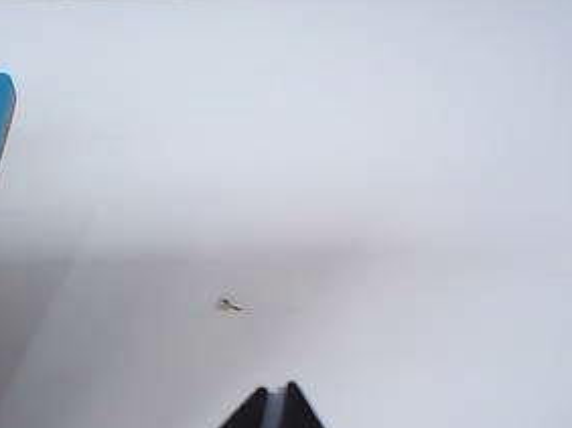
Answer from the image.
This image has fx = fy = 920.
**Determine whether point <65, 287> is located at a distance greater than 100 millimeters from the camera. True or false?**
true

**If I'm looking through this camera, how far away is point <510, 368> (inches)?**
10.3 inches

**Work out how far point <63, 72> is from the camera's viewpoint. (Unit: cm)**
46.3 centimeters

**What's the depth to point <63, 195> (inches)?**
14.2 inches

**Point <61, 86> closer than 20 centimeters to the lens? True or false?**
false

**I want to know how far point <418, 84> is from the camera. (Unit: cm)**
42.2 centimeters

